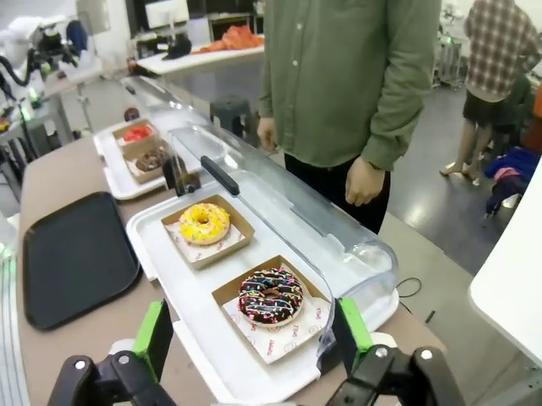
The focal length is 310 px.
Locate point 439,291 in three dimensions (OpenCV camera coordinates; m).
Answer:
(0.827, 0.405, 1.313)

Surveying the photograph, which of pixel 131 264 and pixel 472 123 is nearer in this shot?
pixel 131 264

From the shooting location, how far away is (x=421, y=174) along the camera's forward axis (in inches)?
80.31

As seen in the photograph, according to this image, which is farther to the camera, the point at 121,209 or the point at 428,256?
the point at 428,256

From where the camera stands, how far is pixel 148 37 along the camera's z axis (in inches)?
127.71

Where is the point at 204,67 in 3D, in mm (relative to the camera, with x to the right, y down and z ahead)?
(-398, -843, 1660)

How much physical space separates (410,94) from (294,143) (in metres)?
0.298

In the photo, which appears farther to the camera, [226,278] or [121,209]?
[121,209]

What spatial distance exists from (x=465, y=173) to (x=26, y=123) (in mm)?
3123

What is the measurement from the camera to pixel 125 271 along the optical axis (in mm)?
513

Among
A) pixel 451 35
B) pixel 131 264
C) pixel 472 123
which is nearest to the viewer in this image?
pixel 131 264

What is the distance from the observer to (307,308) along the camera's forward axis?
17.09 inches

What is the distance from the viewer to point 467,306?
1.228 meters

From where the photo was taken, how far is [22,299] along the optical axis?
1.463 feet

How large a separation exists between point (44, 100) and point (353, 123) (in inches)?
92.08

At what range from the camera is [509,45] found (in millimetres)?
1075

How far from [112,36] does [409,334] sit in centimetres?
569.4

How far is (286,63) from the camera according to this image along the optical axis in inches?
23.49

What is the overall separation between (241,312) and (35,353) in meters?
0.380

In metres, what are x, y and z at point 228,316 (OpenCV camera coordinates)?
(-0.065, 0.161, 0.435)

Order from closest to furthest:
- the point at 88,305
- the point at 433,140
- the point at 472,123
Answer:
the point at 88,305
the point at 472,123
the point at 433,140

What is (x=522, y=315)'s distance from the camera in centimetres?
37.9

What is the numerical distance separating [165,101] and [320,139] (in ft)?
1.266
